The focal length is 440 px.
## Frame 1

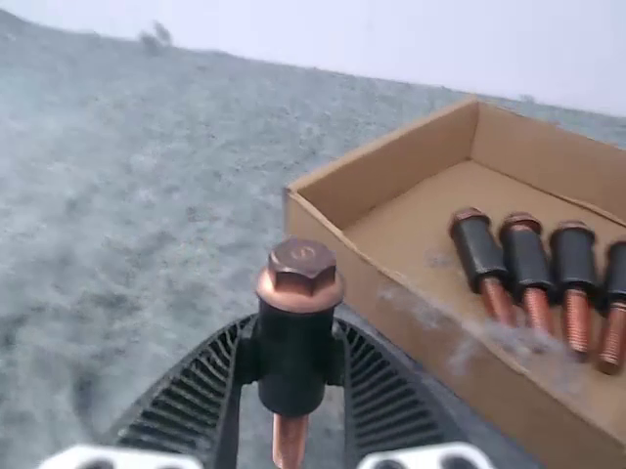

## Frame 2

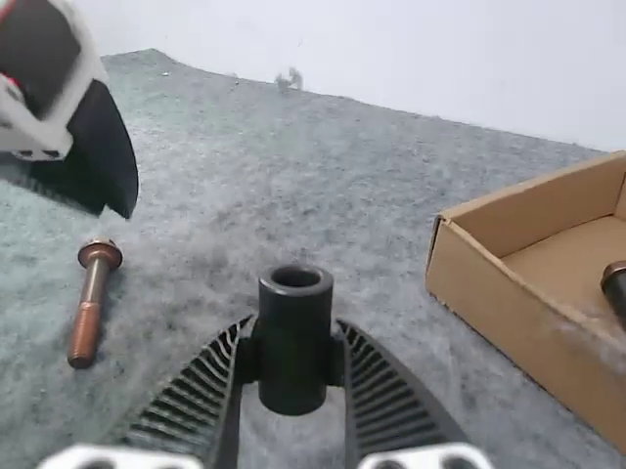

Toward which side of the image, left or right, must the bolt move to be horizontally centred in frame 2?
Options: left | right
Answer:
right
